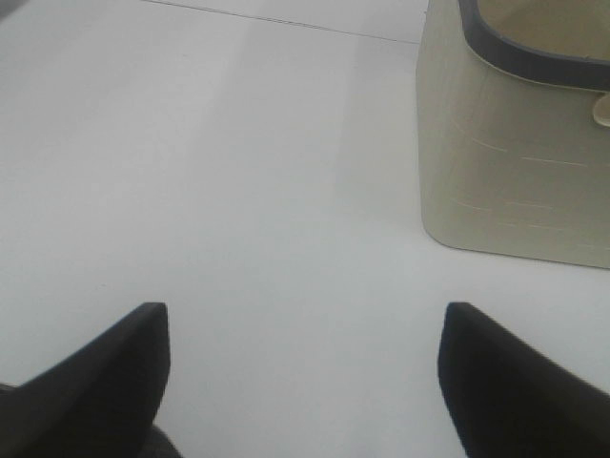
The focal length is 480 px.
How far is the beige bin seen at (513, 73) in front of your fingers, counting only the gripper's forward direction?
Approximately 20 cm.
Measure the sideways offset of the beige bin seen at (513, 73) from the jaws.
About 13 cm right, I think.
